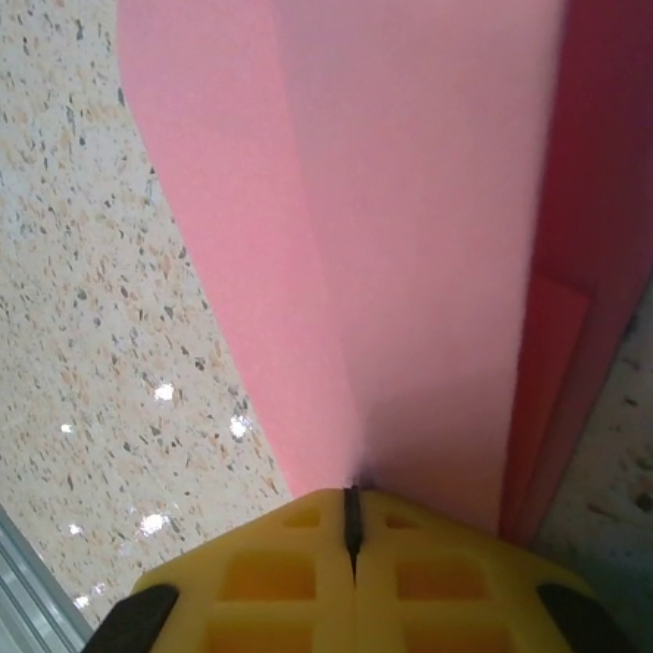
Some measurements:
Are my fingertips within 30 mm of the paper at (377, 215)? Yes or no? no
